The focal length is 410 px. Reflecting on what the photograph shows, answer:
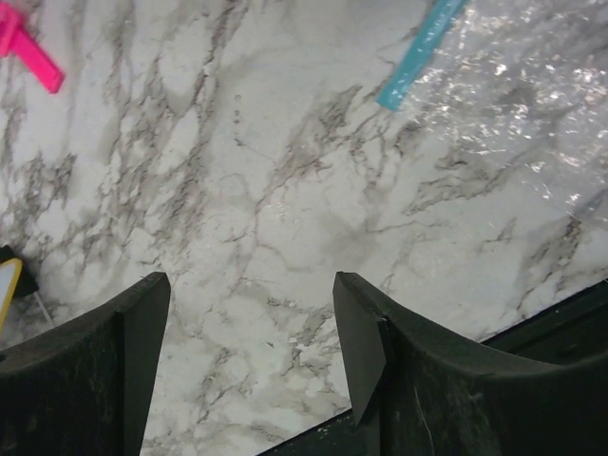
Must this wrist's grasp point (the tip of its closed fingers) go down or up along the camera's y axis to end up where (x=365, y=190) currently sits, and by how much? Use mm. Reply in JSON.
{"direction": "up", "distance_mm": 48}

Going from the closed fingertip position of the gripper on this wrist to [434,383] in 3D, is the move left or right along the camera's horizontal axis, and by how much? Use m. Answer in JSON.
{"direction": "right", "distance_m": 0.040}

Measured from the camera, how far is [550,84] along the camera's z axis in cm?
26.3

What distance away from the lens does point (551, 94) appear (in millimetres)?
264

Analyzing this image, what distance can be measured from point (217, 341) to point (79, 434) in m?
0.361

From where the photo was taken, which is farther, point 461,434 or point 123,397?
point 123,397

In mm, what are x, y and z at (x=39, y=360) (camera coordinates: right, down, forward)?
(-47, 24, 69)

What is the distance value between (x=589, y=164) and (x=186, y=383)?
1.395 feet

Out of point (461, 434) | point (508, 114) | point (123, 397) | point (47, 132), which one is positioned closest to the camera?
point (461, 434)

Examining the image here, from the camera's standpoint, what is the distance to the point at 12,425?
55 millimetres

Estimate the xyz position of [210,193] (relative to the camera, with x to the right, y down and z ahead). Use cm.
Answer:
(-8.6, -3.2, 37.3)

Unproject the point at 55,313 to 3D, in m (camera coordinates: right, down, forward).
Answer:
(-0.328, 0.113, 0.514)

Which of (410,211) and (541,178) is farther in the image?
(410,211)

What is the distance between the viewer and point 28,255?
0.499m

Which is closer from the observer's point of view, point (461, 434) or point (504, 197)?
point (461, 434)

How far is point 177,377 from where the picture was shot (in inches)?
18.24

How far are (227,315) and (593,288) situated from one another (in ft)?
0.982

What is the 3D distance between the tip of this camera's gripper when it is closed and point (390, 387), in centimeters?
7.1

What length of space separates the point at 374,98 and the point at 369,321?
0.231 meters

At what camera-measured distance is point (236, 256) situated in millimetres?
383

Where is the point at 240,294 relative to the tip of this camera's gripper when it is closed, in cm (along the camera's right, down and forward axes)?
(-4.3, 4.5, 24.7)

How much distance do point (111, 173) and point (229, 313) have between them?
188 millimetres

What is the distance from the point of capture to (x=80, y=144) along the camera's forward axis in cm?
41.2

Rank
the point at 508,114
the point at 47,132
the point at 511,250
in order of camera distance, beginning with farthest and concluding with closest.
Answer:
1. the point at 47,132
2. the point at 511,250
3. the point at 508,114

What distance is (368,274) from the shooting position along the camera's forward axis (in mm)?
342

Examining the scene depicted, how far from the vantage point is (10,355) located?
73 millimetres

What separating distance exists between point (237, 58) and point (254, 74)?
0.74 inches
